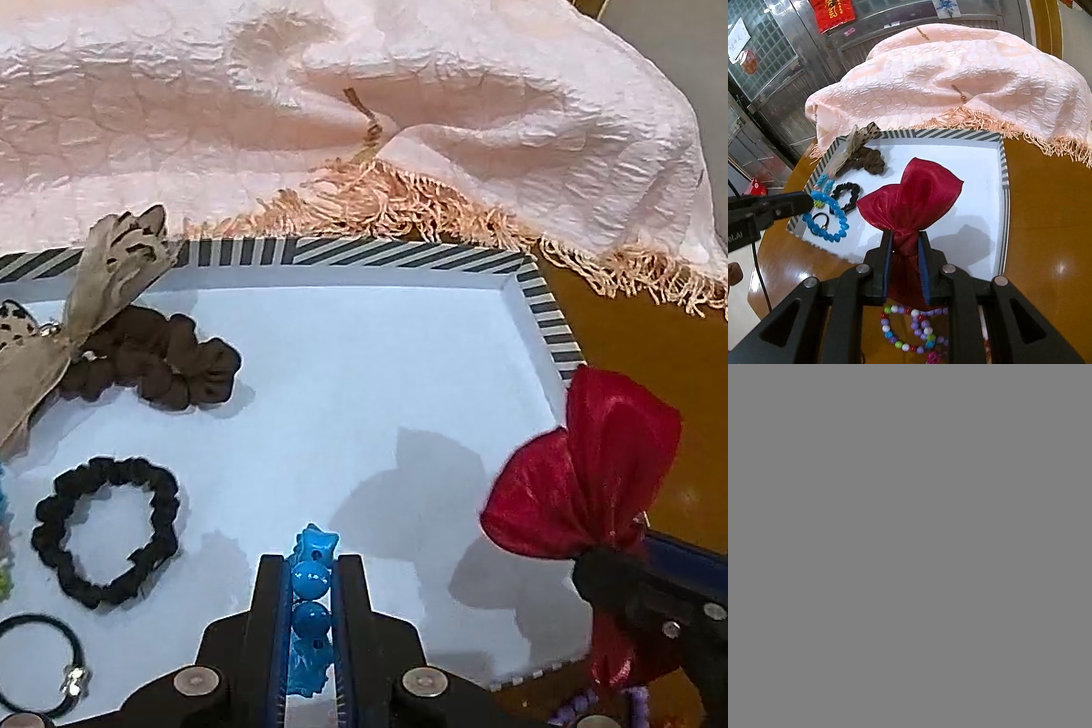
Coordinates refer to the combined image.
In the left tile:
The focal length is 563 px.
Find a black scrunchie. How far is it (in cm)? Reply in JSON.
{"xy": [108, 533], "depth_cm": 22.5}
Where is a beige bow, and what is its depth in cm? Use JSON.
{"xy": [77, 327], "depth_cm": 21.8}
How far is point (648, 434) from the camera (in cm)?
15.9
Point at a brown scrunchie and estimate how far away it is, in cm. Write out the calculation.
Position in the image: (168, 359)
Opposite edges: (146, 402), (157, 310)
Apparent span = sqrt((157 - 146)^2 + (402 - 310)^2) = 93 px
Actual span: about 4.1 cm
Depth = focal length * actual span / apparent span = 563 * 4.1 / 93 = 24.8 cm
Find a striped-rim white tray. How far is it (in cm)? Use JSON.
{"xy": [405, 254], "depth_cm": 30.1}
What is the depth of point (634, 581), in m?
0.140
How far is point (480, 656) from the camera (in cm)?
23.2
